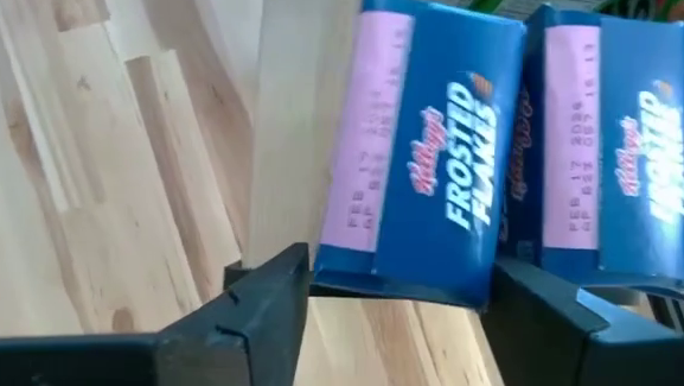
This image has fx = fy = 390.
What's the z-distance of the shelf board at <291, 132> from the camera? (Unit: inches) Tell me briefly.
It's roughly 8.2 inches from the lens.

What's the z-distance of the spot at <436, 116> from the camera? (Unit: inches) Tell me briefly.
It's roughly 3.5 inches from the lens.

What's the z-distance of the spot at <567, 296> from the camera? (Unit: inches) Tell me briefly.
It's roughly 2.8 inches from the lens.

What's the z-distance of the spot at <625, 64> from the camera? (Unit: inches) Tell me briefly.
It's roughly 3.7 inches from the lens.

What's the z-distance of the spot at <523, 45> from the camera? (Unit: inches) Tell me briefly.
It's roughly 3.7 inches from the lens.

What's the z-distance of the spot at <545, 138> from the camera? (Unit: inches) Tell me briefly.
It's roughly 3.7 inches from the lens.

